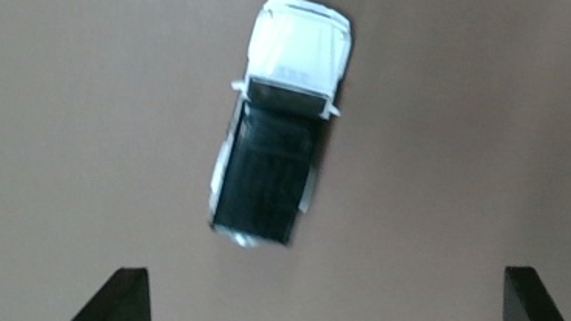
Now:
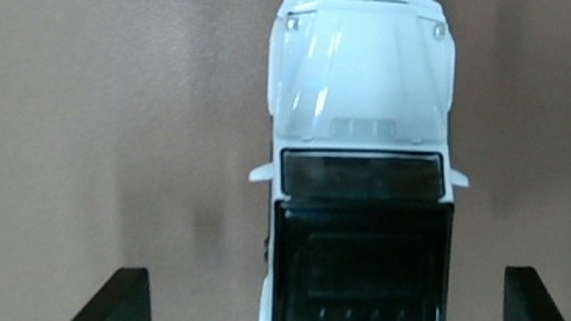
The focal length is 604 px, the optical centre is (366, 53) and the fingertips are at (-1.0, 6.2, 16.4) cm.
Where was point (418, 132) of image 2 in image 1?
[319, 83]
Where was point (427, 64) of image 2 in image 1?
[332, 51]
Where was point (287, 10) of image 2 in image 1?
[268, 7]
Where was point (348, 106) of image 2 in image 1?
[288, 62]
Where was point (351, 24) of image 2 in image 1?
[298, 23]
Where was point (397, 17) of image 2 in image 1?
[322, 24]
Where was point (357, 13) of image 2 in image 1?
[303, 18]
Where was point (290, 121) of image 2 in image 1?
[258, 65]
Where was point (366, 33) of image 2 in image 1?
[305, 29]
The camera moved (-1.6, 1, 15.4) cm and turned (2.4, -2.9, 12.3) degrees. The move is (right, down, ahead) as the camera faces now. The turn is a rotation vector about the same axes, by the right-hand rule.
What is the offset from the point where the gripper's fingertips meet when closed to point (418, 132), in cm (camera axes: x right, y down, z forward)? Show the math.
In image 1: (319, 83)
Lens distortion: small
Without the rotation = (319, 83) rotated by (-2.4, 2.9, -12.3) degrees = (360, 114)
Parallax in x = 360 - 418 = -58 px
Pixels from centre = 360 - 366 = -6 px
Depth = (focal length * move right - pixels from centre * move ahead) / parallax = (604 * (-1.6) - (-6) * 15.4) / (-58) = (-966.4 - (-92.4)) / (-58) = -874 / (-58) = 15.1 cm
Right of the camera = (x - centre x) * depth / focal length = (418 - 366) * 15.1 / 604 = 1.3 cm
Down from the camera = (y - centre y) * depth / focal length = (132 - 53) * 15.1 / 604 = 2.0 cm
From the fingertips = (right, down, depth) - fingertips = (1.3, 2.0, 15.1) - (-1.0, 6.2, 16.4) = (2.3, -4.2, -1.3) cm
Between the fingers? no
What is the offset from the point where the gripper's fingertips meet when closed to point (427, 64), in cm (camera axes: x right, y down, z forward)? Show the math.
In image 1: (332, 51)
Lens distortion: small
Without the rotation = (332, 51) rotated by (-2.4, 2.9, -12.3) degrees = (365, 80)
Parallax in x = 365 - 427 = -62 px
Pixels from centre = 365 - 366 = -1 px
Depth = (focal length * move right - pixels from centre * move ahead) / parallax = (604 * (-1.6) - (-1) * 15.4) / (-62) = (-966.4 - (-15.4)) / (-62) = -951 / (-62) = 15.3 cm
Right of the camera = (x - centre x) * depth / focal length = (427 - 366) * 15.3 / 604 = 1.5 cm
Down from the camera = (y - centre y) * depth / focal length = (64 - 53) * 15.3 / 604 = 0.3 cm
From the fingertips = (right, down, depth) - fingertips = (1.5, 0.3, 15.3) - (-1.0, 6.2, 16.4) = (2.5, -5.9, -1.1) cm
Between the fingers? no
